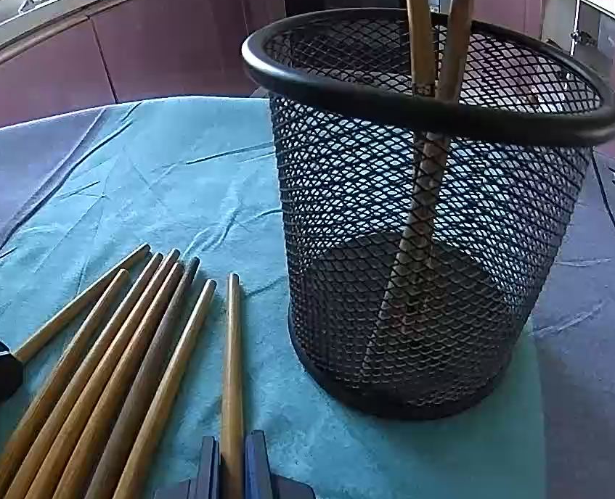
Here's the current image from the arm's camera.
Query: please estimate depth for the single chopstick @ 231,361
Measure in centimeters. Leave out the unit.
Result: 14.0
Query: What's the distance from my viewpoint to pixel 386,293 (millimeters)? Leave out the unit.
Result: 101
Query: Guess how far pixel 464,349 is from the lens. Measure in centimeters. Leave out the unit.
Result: 10.9
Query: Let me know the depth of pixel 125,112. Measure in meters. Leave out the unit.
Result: 0.289
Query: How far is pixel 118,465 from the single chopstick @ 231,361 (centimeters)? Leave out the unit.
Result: 4.9
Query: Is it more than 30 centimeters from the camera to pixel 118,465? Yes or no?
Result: no
